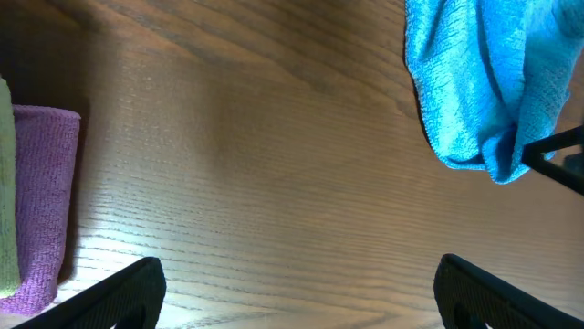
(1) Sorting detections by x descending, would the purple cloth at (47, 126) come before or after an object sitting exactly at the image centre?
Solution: After
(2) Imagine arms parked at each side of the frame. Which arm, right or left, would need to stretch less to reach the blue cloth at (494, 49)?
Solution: Right
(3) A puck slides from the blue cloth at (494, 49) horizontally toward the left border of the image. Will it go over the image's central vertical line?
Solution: Yes
